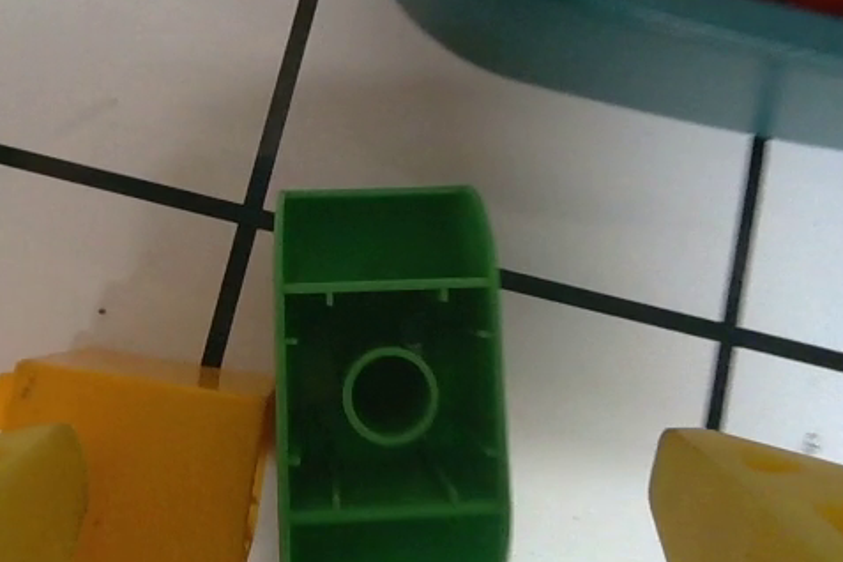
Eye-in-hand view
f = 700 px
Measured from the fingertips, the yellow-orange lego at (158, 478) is 3 centimeters away.
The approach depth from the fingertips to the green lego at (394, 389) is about 1 centimeter.
